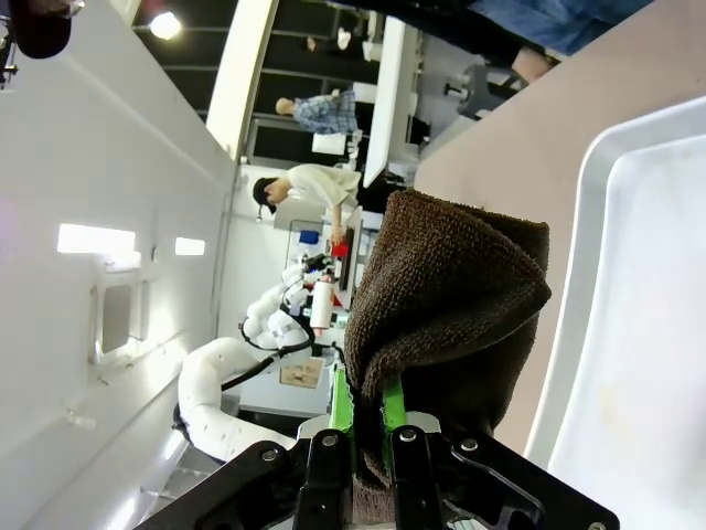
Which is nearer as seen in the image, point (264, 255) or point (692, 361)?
point (692, 361)

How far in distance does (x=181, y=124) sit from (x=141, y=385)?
239.1cm

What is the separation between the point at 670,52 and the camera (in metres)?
0.216

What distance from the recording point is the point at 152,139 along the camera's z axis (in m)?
2.854

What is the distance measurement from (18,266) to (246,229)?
11.889 feet

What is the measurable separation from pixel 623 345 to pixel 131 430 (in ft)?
11.755

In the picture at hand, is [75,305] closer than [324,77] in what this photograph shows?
Yes

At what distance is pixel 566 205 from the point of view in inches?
15.00

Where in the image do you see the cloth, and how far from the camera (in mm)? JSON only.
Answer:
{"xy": [451, 298], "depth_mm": 133}

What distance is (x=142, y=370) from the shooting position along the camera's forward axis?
123.31 inches

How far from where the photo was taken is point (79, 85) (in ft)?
5.807

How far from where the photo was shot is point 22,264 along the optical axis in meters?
1.578

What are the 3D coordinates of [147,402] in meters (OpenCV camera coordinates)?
(-1.877, 1.180, 3.214)

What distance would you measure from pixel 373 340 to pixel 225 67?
524.9cm

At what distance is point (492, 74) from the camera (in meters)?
1.916

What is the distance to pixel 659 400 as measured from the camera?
220mm

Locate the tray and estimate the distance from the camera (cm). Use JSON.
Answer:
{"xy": [640, 330], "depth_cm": 25.5}

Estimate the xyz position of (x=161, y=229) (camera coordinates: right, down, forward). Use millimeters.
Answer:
(-1713, -388, 3314)

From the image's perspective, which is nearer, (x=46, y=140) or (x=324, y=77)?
(x=46, y=140)
